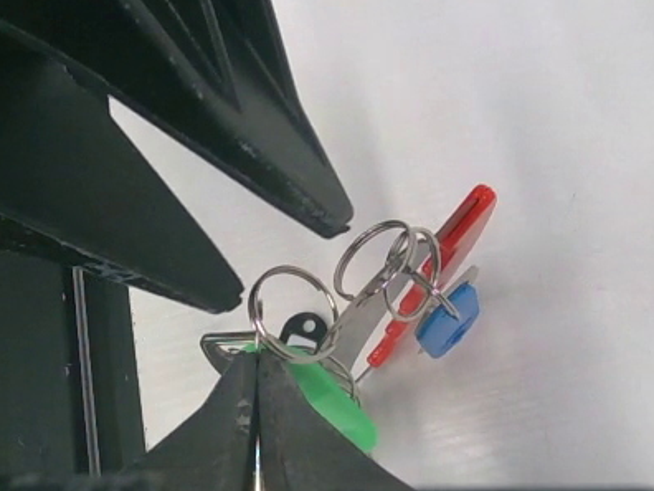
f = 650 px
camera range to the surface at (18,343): 32.4 cm
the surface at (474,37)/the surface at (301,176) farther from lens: the surface at (474,37)
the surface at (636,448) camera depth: 24.6 cm
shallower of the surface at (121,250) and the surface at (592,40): the surface at (121,250)
